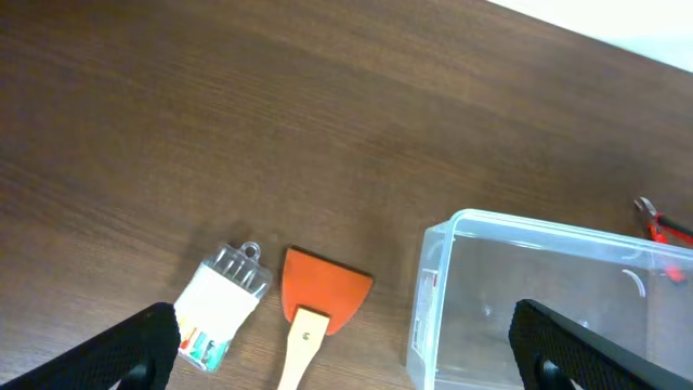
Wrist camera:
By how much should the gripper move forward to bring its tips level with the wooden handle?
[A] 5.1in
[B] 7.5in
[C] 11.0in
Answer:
[B] 7.5in
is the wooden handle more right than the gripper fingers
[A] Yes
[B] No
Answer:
[B] No
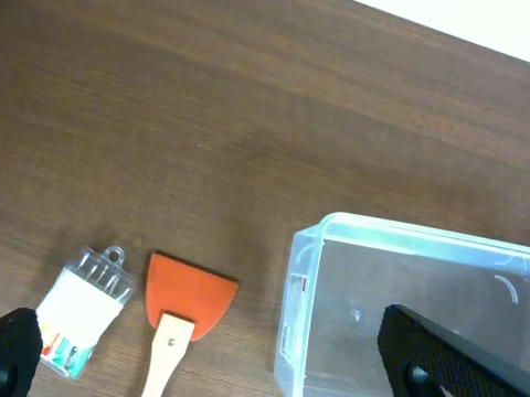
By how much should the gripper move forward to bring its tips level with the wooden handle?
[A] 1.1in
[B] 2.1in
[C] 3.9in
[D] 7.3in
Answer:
[D] 7.3in
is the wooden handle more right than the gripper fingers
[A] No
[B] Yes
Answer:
[A] No
